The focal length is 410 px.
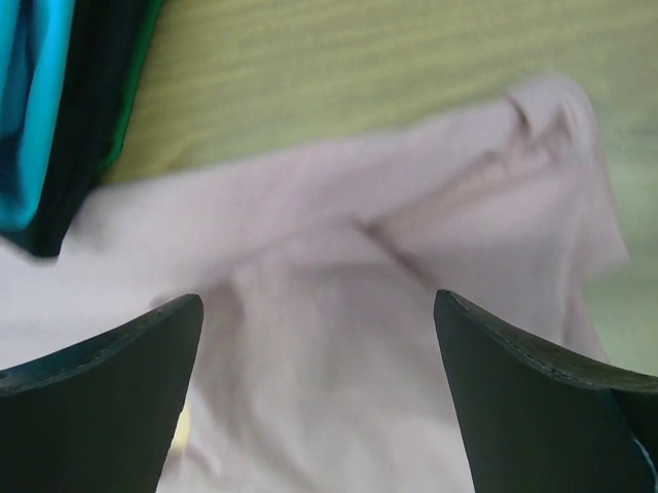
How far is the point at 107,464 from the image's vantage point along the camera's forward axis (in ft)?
0.285

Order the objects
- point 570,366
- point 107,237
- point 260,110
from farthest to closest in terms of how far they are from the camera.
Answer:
point 107,237 → point 260,110 → point 570,366

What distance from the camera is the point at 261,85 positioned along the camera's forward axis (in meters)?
0.219

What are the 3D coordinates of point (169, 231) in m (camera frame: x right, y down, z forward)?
(-0.099, -0.011, 0.248)

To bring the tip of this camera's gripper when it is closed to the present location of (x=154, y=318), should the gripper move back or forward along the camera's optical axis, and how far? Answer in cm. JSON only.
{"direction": "back", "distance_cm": 3.5}

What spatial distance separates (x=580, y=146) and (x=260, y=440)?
0.765 ft

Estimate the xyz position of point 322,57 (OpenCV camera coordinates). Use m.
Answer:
(-0.004, -0.099, 0.208)

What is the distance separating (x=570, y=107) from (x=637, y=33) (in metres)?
0.038

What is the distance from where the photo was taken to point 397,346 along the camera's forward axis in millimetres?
214

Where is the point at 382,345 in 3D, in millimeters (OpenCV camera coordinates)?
(28, 51, 216)

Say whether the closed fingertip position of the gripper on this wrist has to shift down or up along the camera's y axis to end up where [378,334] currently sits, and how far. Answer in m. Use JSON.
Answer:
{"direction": "down", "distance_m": 0.026}

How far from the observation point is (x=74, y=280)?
0.275 metres

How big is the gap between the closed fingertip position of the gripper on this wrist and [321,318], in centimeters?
7.8

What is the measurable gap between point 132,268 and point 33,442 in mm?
210

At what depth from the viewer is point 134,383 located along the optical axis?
0.098 m

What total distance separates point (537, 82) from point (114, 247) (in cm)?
25.7

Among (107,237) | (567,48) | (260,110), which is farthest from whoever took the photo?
(107,237)

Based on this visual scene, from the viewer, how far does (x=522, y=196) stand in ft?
0.617

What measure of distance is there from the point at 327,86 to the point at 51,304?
0.243 metres

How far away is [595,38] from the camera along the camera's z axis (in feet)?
0.566

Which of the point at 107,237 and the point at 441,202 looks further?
the point at 107,237

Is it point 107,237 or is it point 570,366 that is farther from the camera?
point 107,237

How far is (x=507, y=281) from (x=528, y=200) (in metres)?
0.039

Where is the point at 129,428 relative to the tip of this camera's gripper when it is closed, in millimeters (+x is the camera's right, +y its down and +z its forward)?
(-43, 24, -53)

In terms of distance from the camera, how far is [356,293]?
21.7 cm

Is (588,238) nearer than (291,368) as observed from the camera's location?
Yes

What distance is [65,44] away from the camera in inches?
7.19
